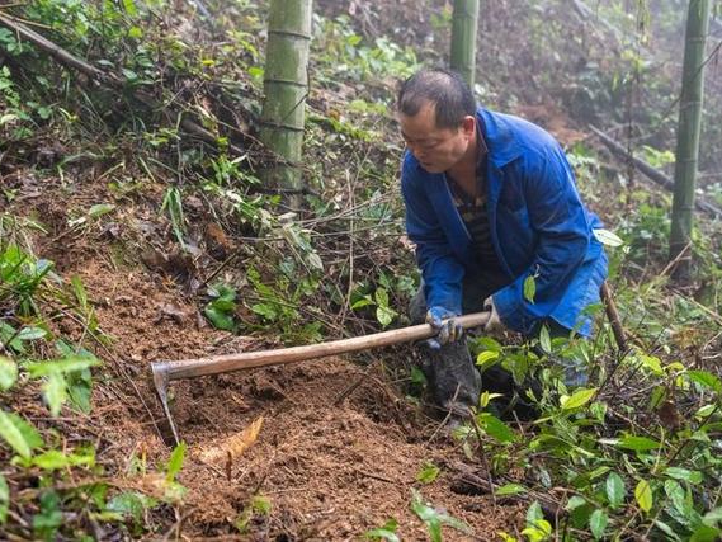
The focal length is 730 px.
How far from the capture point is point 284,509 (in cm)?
208

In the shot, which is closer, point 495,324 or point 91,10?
point 495,324

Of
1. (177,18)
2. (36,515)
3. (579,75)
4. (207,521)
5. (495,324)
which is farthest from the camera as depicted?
(579,75)

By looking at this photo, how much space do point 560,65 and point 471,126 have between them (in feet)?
20.4

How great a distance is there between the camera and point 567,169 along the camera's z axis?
10.7 ft

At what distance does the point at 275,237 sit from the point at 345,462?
55.5 inches

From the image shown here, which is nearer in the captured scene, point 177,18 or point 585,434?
point 585,434

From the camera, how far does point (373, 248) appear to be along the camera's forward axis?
394cm

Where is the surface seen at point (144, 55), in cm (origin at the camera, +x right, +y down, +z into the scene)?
(-117, -116, 393)

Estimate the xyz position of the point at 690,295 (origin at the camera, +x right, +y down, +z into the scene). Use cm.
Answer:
(233, 17, 512)

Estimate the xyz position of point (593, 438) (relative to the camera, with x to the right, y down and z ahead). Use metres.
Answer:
(0.75, 0.54, 2.35)

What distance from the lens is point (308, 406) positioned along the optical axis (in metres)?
2.88

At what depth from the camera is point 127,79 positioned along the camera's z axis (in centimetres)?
380

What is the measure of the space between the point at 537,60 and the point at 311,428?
6.98m

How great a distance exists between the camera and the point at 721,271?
5.33m

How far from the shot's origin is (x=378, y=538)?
1955 millimetres

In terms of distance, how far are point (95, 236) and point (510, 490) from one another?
2025 mm

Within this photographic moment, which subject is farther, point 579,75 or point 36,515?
point 579,75

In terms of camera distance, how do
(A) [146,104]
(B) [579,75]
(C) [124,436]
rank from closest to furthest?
(C) [124,436]
(A) [146,104]
(B) [579,75]

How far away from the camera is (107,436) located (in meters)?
2.06

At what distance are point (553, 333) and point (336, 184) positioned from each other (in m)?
1.61

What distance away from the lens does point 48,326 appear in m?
2.41

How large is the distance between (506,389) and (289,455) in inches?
60.2
